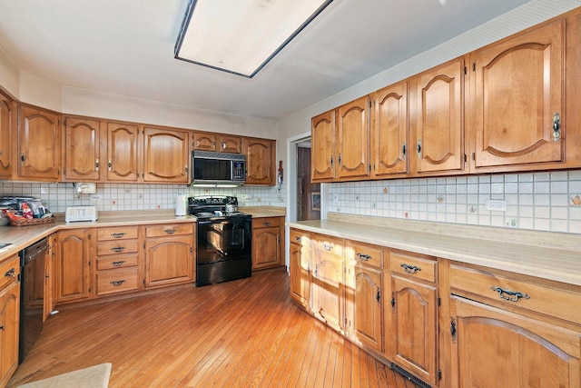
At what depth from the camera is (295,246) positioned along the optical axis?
274 centimetres

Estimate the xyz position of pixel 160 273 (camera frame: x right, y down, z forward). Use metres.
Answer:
(-1.60, 0.97, 3.17)

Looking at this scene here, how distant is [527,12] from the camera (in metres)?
1.63

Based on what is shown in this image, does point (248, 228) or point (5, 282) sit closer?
point (5, 282)

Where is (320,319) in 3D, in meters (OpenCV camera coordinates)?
(0.28, 1.17, 2.40)

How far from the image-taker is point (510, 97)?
4.67ft

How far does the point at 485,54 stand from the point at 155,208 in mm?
3886

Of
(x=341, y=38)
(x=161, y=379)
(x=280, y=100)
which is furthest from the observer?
(x=280, y=100)

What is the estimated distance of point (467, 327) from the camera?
1360 millimetres

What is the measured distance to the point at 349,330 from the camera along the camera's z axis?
2057mm

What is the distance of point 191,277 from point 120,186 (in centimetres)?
154

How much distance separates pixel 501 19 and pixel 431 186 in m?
1.21

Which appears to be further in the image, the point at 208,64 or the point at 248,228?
the point at 248,228

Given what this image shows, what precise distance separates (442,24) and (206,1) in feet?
5.29

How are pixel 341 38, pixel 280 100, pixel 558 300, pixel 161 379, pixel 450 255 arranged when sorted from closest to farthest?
pixel 558 300, pixel 450 255, pixel 161 379, pixel 341 38, pixel 280 100

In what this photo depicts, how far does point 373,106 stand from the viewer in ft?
7.11

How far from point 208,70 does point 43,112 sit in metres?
1.86

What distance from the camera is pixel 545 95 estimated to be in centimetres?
131

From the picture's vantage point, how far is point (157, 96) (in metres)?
3.26

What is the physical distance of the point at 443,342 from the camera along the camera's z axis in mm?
1462

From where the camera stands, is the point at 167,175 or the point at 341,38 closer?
the point at 341,38

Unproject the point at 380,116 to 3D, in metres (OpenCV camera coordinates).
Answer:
(0.74, -0.63, 2.12)

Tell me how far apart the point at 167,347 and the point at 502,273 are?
232cm
